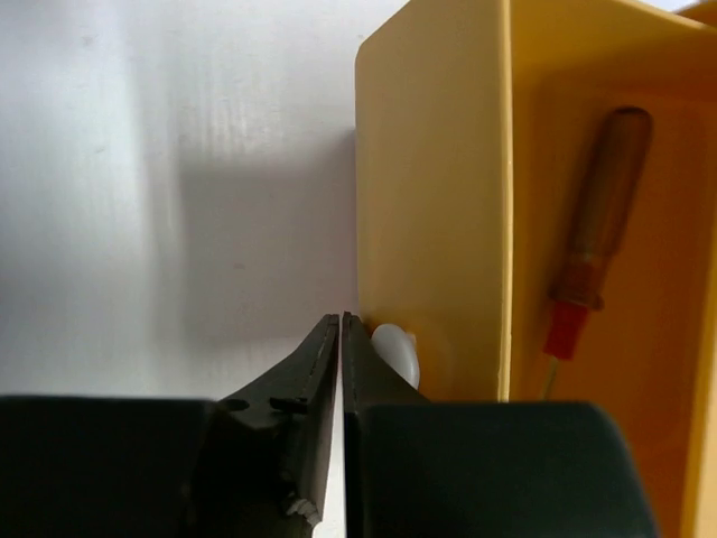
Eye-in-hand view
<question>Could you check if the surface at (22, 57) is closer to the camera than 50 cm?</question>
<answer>Yes</answer>
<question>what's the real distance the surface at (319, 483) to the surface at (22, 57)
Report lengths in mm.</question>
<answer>257 mm</answer>
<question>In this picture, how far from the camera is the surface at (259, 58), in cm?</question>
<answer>26.7 cm</answer>
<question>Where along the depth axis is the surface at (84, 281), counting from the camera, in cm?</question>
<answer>24.0 cm</answer>
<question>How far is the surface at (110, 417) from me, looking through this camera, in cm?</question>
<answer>3.3 cm</answer>
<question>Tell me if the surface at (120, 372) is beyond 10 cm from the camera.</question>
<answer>Yes</answer>
